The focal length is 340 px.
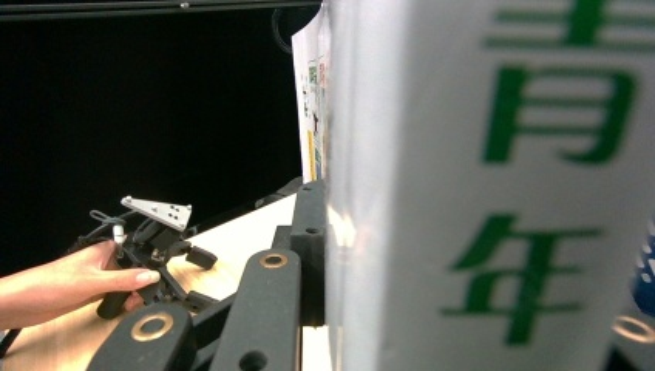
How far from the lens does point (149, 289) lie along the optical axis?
14.71 inches

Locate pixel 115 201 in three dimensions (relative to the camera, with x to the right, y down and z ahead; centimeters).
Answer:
(-82.6, 6.4, 130.5)

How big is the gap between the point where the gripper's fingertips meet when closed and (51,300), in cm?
39.7

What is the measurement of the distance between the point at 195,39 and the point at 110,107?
40.7cm

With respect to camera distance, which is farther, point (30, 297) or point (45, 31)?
point (45, 31)

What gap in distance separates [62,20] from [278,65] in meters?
0.817

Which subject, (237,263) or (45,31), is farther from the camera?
(45,31)

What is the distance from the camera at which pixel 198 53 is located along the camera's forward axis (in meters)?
1.327

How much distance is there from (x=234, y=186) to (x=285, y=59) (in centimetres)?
66.4

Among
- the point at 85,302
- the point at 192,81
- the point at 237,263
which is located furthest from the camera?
the point at 192,81

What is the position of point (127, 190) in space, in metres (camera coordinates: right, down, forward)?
(-0.787, 0.022, 1.322)

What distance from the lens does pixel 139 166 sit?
1.324 meters

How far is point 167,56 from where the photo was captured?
125.5 centimetres

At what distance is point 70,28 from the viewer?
1.038 meters

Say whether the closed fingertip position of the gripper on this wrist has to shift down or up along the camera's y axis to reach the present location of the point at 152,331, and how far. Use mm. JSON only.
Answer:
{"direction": "down", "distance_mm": 22}

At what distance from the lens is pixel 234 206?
1.720 meters

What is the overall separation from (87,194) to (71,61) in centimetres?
46.4

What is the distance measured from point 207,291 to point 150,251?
9.8 cm

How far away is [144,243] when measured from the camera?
15.21 inches

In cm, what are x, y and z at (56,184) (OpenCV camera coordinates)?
(-93.3, -0.2, 115.1)

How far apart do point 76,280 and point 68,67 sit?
1024 millimetres

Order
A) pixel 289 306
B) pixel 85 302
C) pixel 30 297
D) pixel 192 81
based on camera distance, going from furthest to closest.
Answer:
pixel 192 81
pixel 85 302
pixel 30 297
pixel 289 306

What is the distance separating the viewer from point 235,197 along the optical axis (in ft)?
5.592

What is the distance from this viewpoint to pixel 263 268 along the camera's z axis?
0.083 m

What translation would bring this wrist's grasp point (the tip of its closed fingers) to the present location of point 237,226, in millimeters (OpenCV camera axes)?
(-169, 67, 490)

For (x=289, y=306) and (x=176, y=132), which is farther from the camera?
(x=176, y=132)

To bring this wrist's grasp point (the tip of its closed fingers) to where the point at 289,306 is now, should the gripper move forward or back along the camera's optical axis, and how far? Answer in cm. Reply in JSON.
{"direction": "back", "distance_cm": 4.2}
